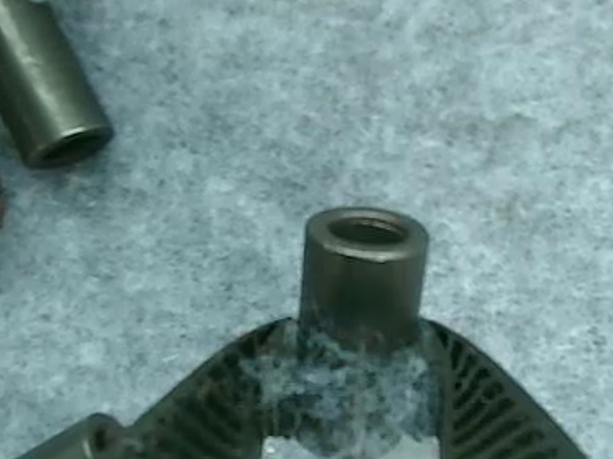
Going straight from the surface at (390,14) to the surface at (129,288) covers 7.9 cm.
The additional distance from the camera to the surface at (390,14), beyond the surface at (209,405), is 5.0 cm.
The distance between the lens and the surface at (491,71) is 15.1 cm.
From where the picture was taken, the surface at (263,45) is about 15.8 cm away.
The scene depth at the surface at (223,58) is 15.9 cm.
The surface at (263,45) lies at a distance from the surface at (209,405) of about 8.3 cm.
The distance of the surface at (491,71) from the surface at (106,337) is about 9.8 cm.
